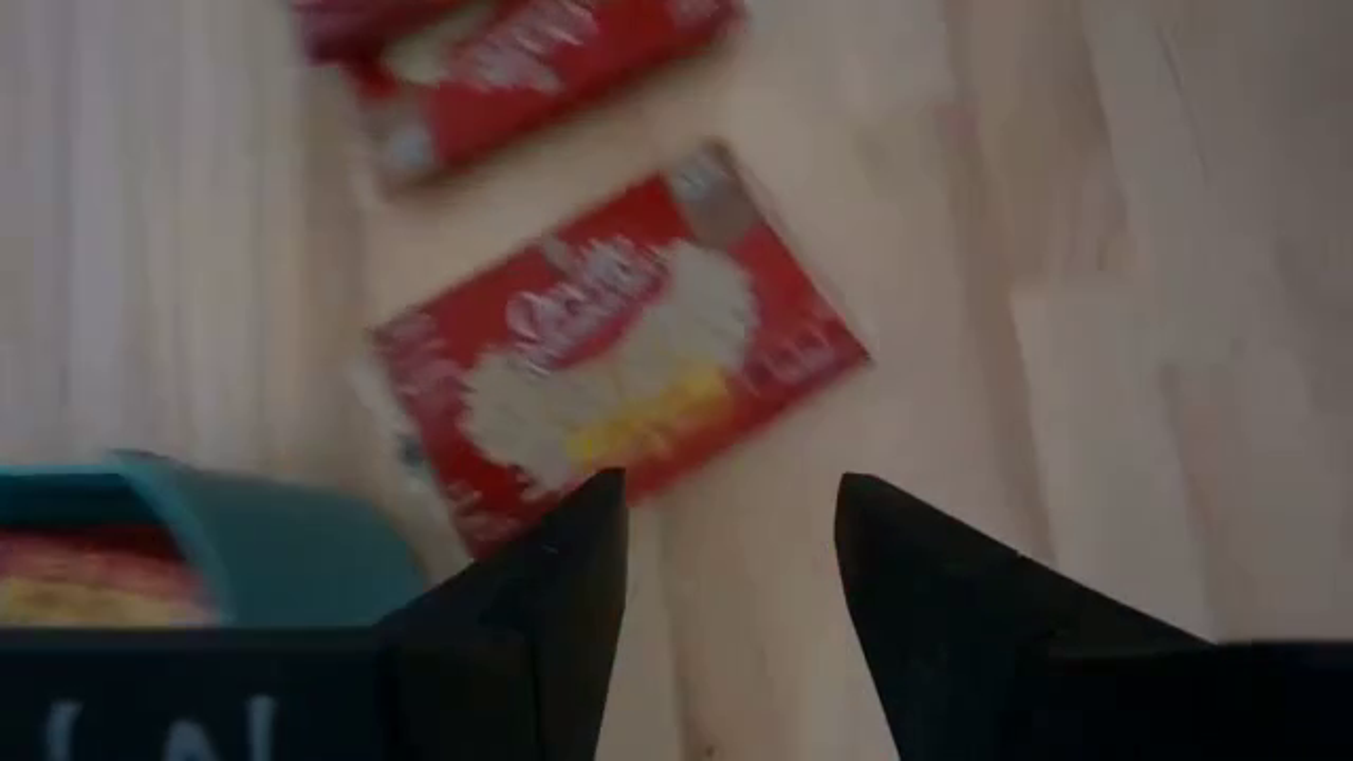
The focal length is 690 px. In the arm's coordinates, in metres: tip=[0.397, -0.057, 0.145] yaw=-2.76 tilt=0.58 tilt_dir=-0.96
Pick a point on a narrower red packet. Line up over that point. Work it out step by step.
Narrower red packet: at (645, 335)
Going straight down, the gripper lands at: (769, 522)
Error right in the image ≈ -0.043 m
Error up in the image ≈ 0.069 m
Image right, in the arm's axes = (cos(yaw), sin(yaw)) = (cos(-2.76), sin(-2.76)) = (-0.928, -0.372)
Image up, in the arm's axes = (-sin(yaw), cos(yaw)) = (0.372, -0.928)
Move = error right · image right + error up · image up = -0.043 · (-0.928, -0.372) + 0.069 · (0.372, -0.928) = (0.066, -0.048) m
Goal = tip + move = (0.397, -0.057) + (0.066, -0.048) = (0.463, -0.105) m
Length of the move = √(0.066² + (-0.048)²) = 0.082 m
Already lined up (within 0.02 m)? 0.082 ≥ 0.02, so no
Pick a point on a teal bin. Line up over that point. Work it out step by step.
Teal bin: at (303, 561)
Going straight down, the gripper lands at: (769, 522)
Error right in the image ≈ -0.141 m
Error up in the image ≈ -0.012 m
Image right, in the arm's axes = (cos(yaw), sin(yaw)) = (cos(-2.76), sin(-2.76)) = (-0.928, -0.372)
Image up, in the arm's axes = (-sin(yaw), cos(yaw)) = (0.372, -0.928)
Move = error right · image right + error up · image up = -0.141 · (-0.928, -0.372) + (-0.012) · (0.372, -0.928) = (0.126, 0.064) m
Goal = tip + move = (0.397, -0.057) + (0.126, 0.064) = (0.523, 0.007) m
Length of the move = √(0.126² + 0.064²) = 0.141 m
Already lined up (within 0.02 m)? 0.141 ≥ 0.02, so no
